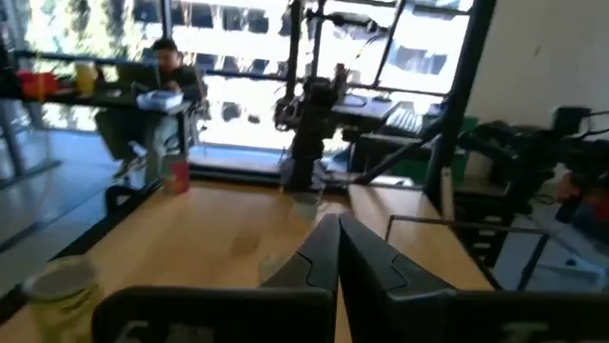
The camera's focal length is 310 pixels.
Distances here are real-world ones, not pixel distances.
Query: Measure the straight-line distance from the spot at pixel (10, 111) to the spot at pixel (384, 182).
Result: 3.01 m
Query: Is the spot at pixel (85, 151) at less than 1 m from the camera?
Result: no
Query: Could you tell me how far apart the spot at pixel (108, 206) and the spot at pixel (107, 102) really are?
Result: 1.43 m
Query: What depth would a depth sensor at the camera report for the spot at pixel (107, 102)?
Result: 1.80 m
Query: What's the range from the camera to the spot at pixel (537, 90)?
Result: 2.65 m
